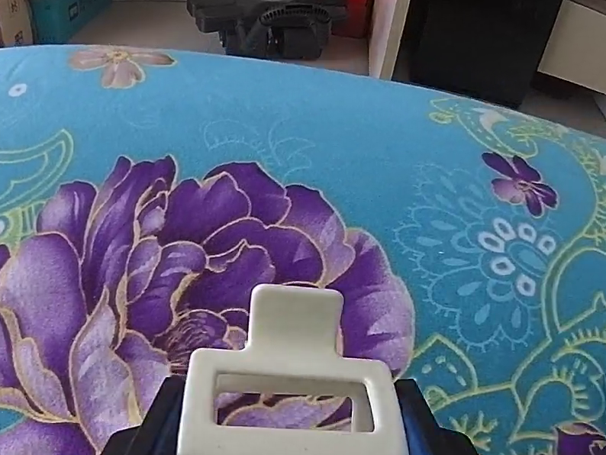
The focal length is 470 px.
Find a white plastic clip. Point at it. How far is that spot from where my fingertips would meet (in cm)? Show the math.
Where the fingertips would meet: at (283, 387), depth ~ 13.1 cm
White plastic clip: at (290, 355), depth ~ 11.4 cm
Forward = object depth - fingertip depth = 11.4 - 13.1 = -1.7 cm
Right of the fingertips ~ 0.2 cm
Down from the fingertips ~ -1.3 cm
Distance = sqrt(forward**2 + right**2 + down**2) = sqrt((-1.7)**2 + 0.2**2 + (-1.3)**2) = 2.1 cm
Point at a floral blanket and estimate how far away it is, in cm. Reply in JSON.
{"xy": [27, 238], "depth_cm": 19.0}
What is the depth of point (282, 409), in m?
0.16
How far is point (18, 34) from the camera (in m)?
1.02
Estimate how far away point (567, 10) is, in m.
0.89
